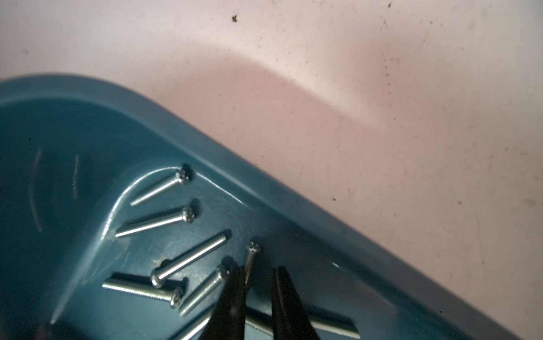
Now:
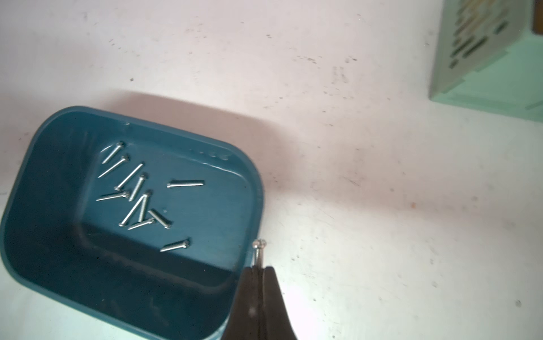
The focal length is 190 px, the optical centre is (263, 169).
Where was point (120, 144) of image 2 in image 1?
[180, 173]
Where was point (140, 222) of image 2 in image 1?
out of view
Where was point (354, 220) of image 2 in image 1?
out of view
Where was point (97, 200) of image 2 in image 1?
[104, 285]
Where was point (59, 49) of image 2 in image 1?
out of view
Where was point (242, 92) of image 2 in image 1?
[482, 143]
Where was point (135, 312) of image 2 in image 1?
out of view
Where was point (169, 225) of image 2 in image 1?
out of view
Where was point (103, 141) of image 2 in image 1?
[142, 156]
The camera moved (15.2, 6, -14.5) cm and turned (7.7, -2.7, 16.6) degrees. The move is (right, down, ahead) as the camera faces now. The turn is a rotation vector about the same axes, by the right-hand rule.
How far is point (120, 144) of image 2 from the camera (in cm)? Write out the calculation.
In image 1: (180, 173)
Lens distortion: small
Without the rotation = (180, 173) rotated by (-7.7, 2.7, -16.6) degrees = (197, 221)
Parallax in x = 197 − 120 = 77 px
Pixels from centre = 197 − 263 = -66 px
Depth = (focal length × move right − pixels from centre × move ahead) / parallax = (190 × 15.2 − (-66) × (-14.5)) / 77 = (2888 − 957) / 77 = 1931 / 77 = 25.1 cm
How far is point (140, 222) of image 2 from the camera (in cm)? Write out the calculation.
In image 1: out of view, so can't triangulate
Depth by eye ≈ 23.3 cm
